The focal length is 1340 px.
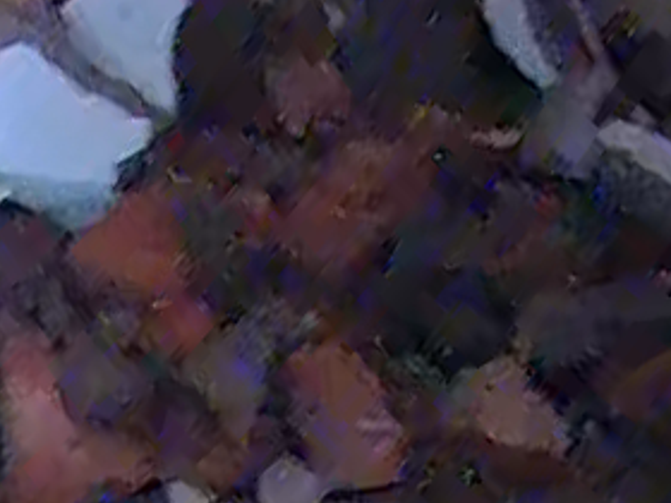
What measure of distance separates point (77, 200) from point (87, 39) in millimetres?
90

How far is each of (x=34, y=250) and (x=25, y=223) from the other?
0.050 feet

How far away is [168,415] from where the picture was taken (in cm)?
69.7

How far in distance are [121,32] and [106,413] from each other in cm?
21.0

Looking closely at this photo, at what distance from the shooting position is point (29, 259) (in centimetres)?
70.2

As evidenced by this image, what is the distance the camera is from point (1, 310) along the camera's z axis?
2.259ft

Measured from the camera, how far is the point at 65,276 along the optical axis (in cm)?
70.9

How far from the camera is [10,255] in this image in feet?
2.289

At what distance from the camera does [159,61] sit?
74.5cm

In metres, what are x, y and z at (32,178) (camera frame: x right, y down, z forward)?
(-0.164, -0.040, 0.714)

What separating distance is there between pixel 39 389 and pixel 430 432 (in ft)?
0.677

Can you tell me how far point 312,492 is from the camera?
0.702 metres

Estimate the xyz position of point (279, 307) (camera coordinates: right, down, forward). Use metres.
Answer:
(-0.030, 0.030, 0.717)

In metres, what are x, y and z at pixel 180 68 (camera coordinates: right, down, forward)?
(-0.088, -0.105, 0.765)

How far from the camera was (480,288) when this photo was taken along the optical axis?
2.724ft

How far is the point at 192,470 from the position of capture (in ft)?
2.291

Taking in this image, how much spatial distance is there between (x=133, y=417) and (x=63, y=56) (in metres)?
0.202
